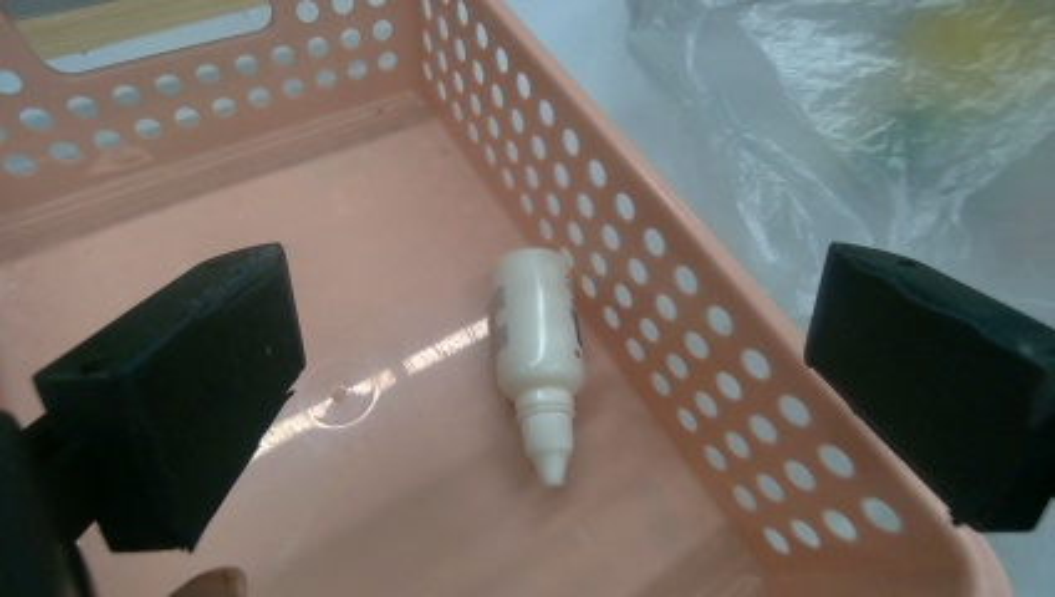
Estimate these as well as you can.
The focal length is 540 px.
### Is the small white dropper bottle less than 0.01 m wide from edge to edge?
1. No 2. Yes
1. No

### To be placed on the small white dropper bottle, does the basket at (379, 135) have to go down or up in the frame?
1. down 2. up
1. down

